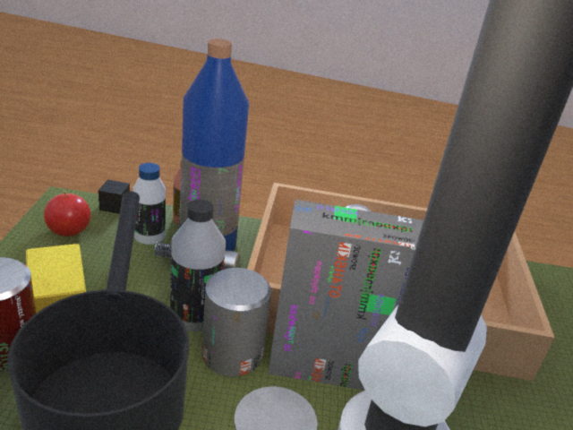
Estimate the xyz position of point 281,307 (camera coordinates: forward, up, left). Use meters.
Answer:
(0.645, -0.101, 0.005)

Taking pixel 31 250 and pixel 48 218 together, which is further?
pixel 48 218

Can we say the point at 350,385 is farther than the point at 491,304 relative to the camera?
No

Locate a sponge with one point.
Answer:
(55, 273)

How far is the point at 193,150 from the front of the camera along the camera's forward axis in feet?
2.576

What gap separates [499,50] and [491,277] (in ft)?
0.598

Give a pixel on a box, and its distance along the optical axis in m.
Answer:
(337, 289), 0.623 m

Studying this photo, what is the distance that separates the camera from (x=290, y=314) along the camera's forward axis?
648 mm

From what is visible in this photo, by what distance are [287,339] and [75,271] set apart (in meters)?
0.299

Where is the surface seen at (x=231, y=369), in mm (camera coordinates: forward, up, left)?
(679, -178, 64)

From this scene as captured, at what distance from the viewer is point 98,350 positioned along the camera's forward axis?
688mm

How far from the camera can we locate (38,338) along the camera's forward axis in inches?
24.35

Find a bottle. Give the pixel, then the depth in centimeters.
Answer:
(150, 205), 85.3 centimeters

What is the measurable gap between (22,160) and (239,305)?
2.080 metres

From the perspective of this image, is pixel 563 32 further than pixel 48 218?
No

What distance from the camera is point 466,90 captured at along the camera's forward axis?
417mm

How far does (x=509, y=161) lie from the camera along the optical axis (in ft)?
1.334

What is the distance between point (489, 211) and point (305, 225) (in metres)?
0.210

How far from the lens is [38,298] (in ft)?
2.352

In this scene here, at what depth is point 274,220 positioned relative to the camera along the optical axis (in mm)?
969
